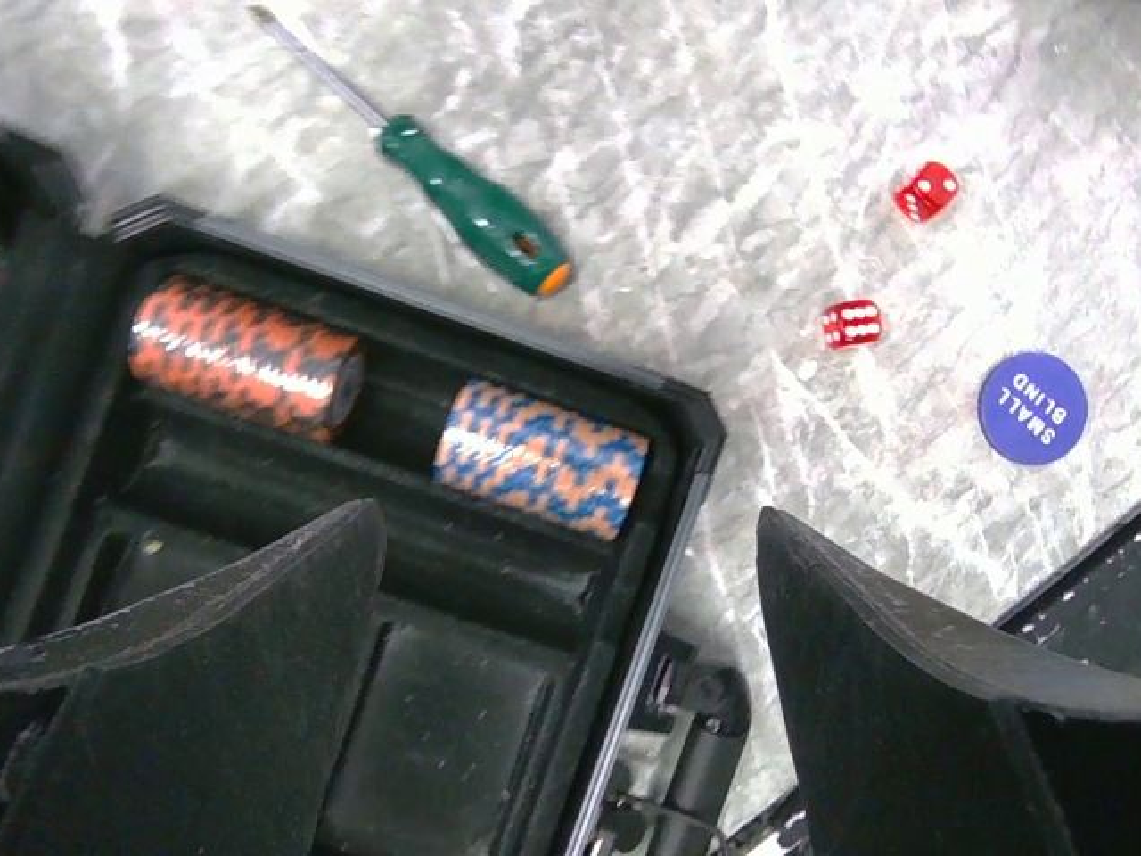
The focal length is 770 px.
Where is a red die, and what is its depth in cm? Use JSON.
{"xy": [849, 320], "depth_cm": 31.1}
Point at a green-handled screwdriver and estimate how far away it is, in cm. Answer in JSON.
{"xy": [503, 232], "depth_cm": 28.3}
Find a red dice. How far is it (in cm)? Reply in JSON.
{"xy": [924, 197], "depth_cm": 30.8}
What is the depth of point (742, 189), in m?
0.318
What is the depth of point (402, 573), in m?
0.291
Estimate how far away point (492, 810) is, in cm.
29.5
